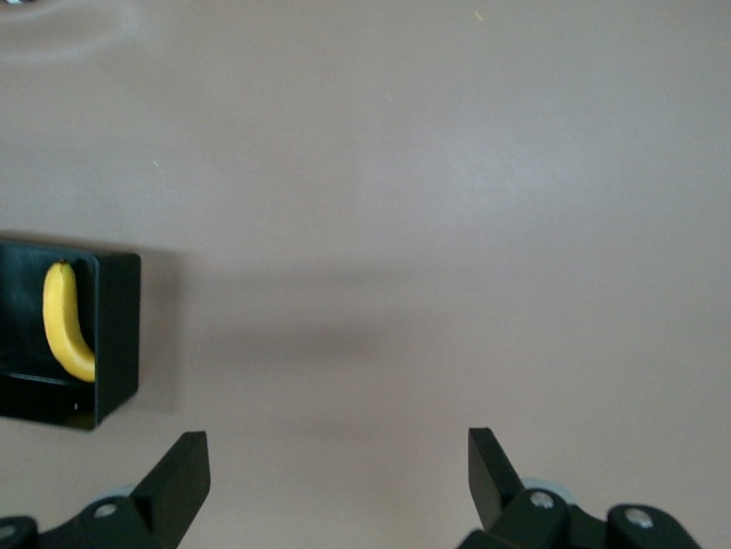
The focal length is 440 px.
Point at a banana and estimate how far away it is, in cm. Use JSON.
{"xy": [66, 343], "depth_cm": 62.0}
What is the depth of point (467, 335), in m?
0.60
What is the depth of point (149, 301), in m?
0.66
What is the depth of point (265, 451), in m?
0.67
